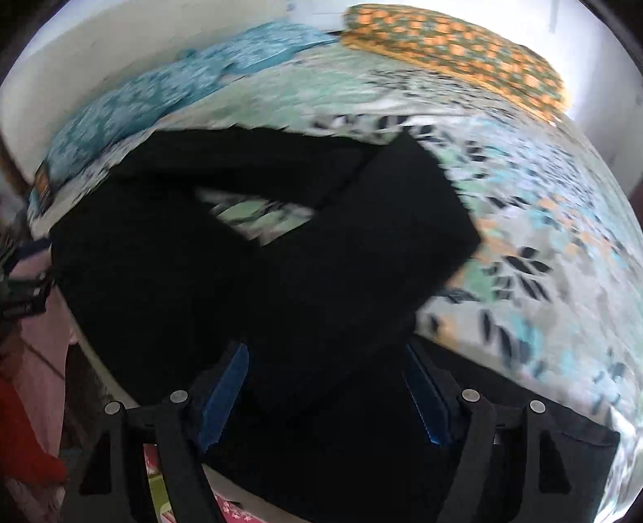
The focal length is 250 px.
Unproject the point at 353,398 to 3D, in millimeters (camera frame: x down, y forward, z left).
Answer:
(104, 173, -24)

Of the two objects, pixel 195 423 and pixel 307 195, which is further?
pixel 307 195

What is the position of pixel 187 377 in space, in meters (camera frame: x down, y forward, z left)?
(0.098, 0.179, 0.116)

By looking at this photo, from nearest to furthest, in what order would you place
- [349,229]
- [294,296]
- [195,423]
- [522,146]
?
[195,423], [294,296], [349,229], [522,146]

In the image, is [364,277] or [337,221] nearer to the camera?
[364,277]

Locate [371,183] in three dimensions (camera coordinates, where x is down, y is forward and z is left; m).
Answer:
(-0.095, 0.297, -0.061)

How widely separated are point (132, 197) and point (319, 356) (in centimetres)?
38.8

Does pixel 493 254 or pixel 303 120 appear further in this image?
pixel 303 120

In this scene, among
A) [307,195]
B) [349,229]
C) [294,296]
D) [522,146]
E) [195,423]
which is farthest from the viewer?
[522,146]

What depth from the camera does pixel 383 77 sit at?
2.130 feet

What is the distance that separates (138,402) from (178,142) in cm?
46.6

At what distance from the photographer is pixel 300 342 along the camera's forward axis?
0.196 metres

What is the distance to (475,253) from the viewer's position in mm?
260

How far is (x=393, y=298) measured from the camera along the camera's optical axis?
21.8 centimetres

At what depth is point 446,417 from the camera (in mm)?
58

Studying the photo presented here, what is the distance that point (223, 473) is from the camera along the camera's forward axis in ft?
0.453

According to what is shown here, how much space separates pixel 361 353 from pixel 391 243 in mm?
113

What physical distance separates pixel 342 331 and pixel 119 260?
295 millimetres

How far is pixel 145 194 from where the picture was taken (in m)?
0.330

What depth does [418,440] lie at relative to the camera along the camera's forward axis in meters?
0.149

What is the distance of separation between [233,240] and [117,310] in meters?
0.164

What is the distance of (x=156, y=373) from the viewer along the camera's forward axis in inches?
7.13

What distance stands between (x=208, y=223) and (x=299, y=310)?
0.538 feet
